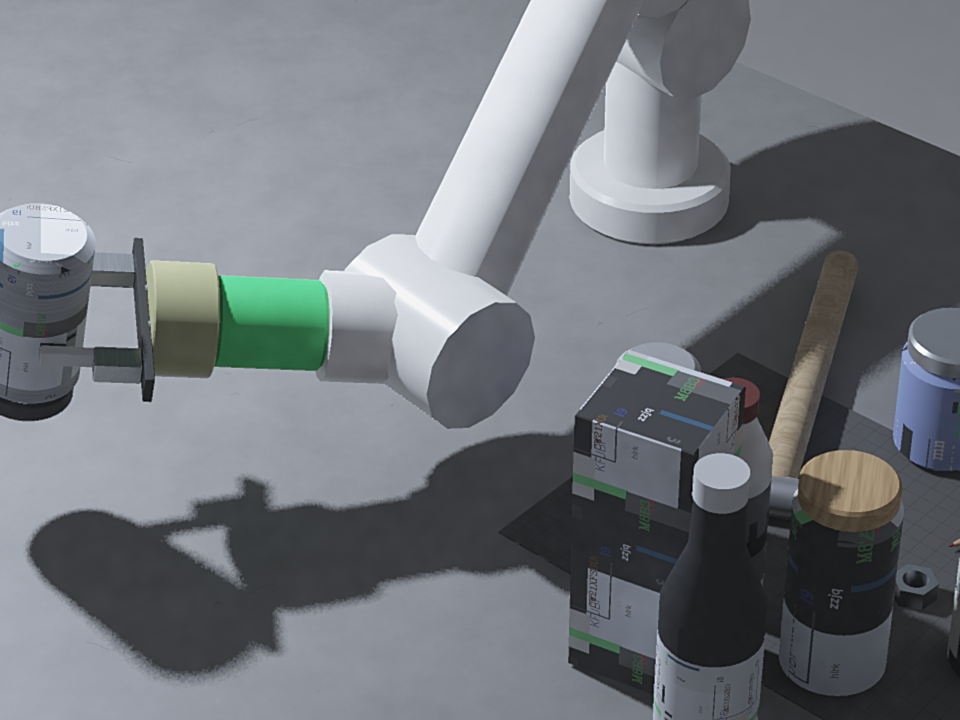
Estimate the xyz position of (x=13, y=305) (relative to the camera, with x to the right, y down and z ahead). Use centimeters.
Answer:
(-28.1, -3.3, 171.5)

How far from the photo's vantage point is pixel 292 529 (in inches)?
72.41

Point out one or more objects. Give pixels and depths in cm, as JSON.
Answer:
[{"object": "bottle", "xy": [712, 607], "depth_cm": 155.2}, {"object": "box", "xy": [638, 503], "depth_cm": 163.3}]

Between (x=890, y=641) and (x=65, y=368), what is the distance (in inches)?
21.12

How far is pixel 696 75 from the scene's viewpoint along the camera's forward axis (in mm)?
2022

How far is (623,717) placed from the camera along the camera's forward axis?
5.587ft

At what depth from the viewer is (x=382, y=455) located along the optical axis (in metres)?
1.899

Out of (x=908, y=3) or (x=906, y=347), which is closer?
(x=906, y=347)

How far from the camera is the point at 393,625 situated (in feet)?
5.797

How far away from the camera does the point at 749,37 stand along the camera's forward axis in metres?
3.614

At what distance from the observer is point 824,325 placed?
6.461 feet

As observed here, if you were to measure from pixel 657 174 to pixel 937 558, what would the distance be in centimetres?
40.8

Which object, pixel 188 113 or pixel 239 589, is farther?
pixel 188 113

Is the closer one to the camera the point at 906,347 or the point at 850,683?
the point at 850,683

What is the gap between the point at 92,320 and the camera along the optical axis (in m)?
2.019

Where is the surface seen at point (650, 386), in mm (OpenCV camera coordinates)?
(98, 15, 1640)

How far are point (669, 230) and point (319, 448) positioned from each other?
1.117 ft

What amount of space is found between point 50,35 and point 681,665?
0.985 meters
